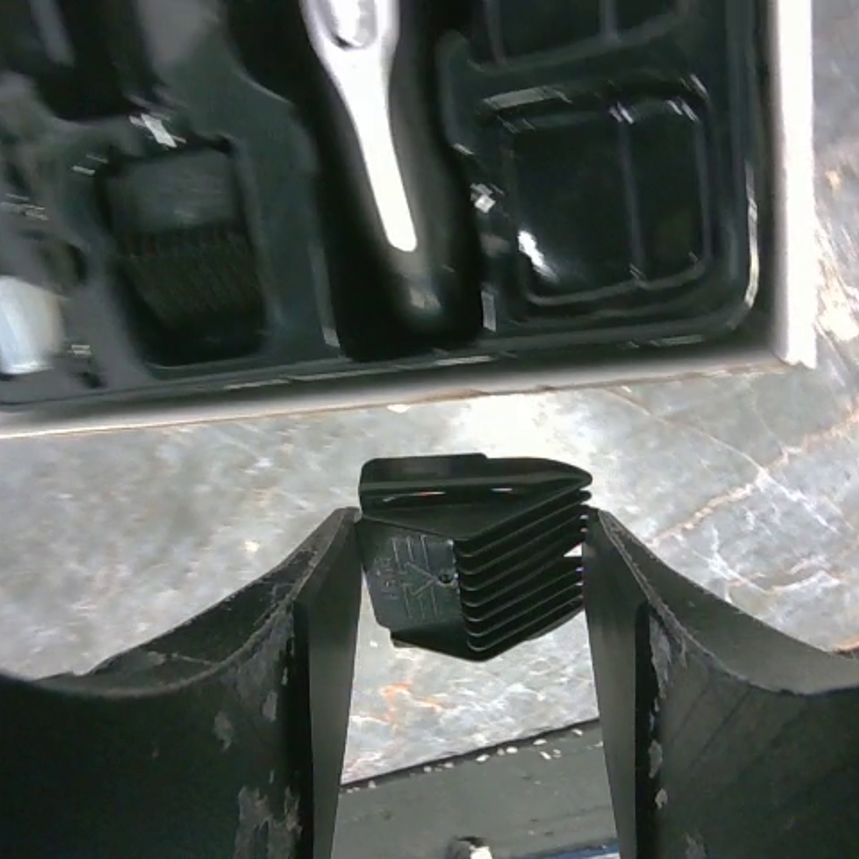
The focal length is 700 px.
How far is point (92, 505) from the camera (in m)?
0.31
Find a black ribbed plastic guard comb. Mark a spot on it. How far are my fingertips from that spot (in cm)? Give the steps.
Where the fingertips would meet: at (476, 529), depth ≈ 14.9 cm
Black ribbed plastic guard comb: at (466, 537), depth ≈ 13.4 cm
Forward = object depth - fingertip depth = 13.4 - 14.9 = -1.5 cm
Right of the fingertips ≈ -0.2 cm
Down from the fingertips ≈ 0.0 cm
Straight-line distance = √(forward² + right² + down²) = √((-1.5)² + (-0.2)² + 0.0²) = 1.5 cm
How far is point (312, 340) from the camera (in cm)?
19.9
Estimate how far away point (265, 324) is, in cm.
20.3
